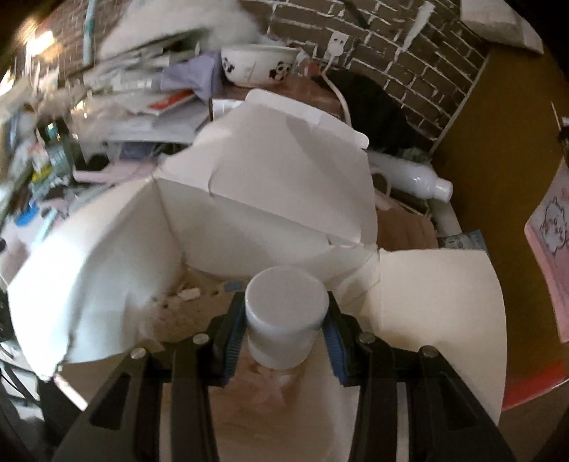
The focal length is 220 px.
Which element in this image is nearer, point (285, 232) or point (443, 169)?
point (285, 232)

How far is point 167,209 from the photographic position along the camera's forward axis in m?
0.140

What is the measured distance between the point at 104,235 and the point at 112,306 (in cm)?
5.3

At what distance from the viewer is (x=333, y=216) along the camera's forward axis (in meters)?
0.121

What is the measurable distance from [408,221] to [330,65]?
1.462ft

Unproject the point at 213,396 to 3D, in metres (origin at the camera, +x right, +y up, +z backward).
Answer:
(-0.061, -0.134, -0.145)

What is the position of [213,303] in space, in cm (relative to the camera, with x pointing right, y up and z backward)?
(-5.6, -5.0, -16.2)

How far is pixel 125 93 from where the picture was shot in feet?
0.765

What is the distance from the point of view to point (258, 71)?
0.214 meters

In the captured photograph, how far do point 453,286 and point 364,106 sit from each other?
0.986ft

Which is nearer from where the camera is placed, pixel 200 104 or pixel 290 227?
pixel 290 227

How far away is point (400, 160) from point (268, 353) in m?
0.338

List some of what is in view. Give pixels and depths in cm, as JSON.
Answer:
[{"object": "white round jar", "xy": [285, 315], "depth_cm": 9.2}, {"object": "white bottle", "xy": [414, 180], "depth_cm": 29.0}, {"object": "open white cardboard box", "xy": [270, 185], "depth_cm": 12.4}, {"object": "panda bowl", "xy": [260, 64], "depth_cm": 20.5}]

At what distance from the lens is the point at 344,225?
0.119 metres

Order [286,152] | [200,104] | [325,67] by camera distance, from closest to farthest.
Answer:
[286,152], [200,104], [325,67]

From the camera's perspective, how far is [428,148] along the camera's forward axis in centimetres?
48.4

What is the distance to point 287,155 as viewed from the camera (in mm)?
142

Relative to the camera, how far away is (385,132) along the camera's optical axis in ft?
1.053
